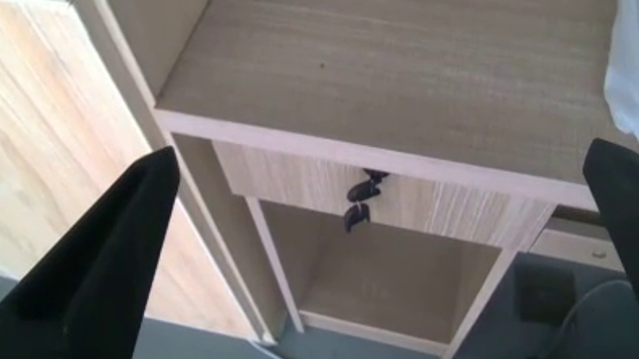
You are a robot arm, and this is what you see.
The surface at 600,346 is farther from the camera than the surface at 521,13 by five hundred thirty-three millimetres.
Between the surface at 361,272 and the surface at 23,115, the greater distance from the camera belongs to the surface at 361,272.
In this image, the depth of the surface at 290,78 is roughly four hundred twenty-nine millimetres.
